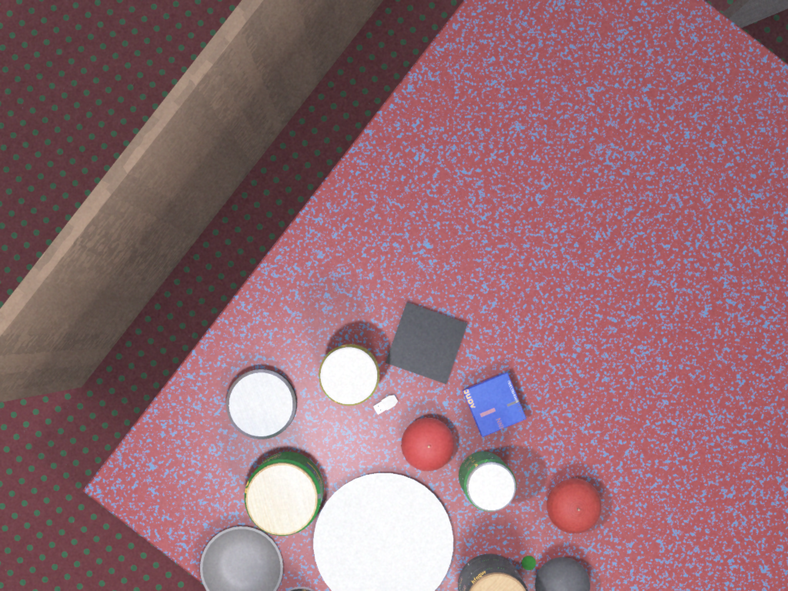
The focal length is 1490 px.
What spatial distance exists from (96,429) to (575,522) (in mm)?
1076

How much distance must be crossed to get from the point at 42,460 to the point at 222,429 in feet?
2.75

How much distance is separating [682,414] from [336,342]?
1.439 feet

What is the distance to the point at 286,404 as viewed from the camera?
1804 millimetres

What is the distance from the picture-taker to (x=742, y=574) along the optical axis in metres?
1.84

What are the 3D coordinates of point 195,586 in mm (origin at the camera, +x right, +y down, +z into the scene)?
(-342, 502, 2566)

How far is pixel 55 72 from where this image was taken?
258.4 cm

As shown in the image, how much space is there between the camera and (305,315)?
72.51 inches

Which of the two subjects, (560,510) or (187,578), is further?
(187,578)

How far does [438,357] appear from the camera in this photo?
72.19 inches

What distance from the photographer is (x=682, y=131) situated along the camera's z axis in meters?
1.85

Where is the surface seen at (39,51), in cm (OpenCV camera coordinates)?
(-61.6, -42.4, 258.5)

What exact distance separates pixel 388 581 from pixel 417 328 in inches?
12.34

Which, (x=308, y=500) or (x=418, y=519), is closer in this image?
(x=308, y=500)

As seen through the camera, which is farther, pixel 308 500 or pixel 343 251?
pixel 343 251

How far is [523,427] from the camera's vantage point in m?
1.84

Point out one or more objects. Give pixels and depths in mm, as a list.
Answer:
- tile (426, 343): 1834 mm
- coin (529, 562): 1836 mm

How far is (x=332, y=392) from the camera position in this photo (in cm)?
171.1
